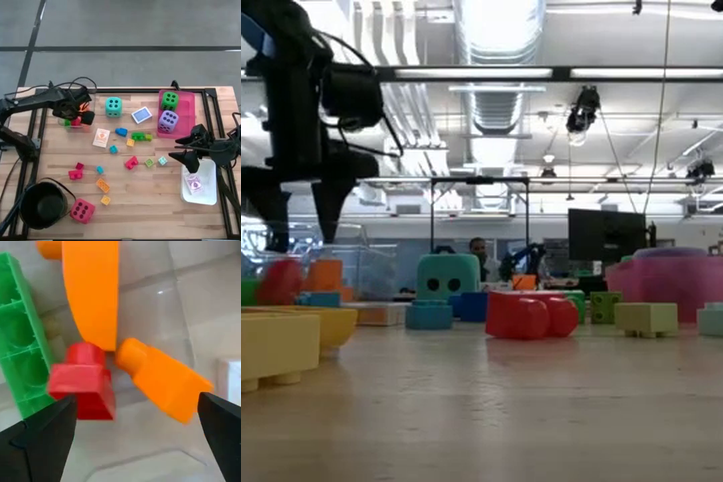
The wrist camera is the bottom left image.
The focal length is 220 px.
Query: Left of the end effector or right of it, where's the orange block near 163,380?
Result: right
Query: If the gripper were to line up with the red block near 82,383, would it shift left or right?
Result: left
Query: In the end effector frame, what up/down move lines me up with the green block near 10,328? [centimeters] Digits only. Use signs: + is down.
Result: -2.6
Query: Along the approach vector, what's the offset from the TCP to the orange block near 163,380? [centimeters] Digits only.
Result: 4.2
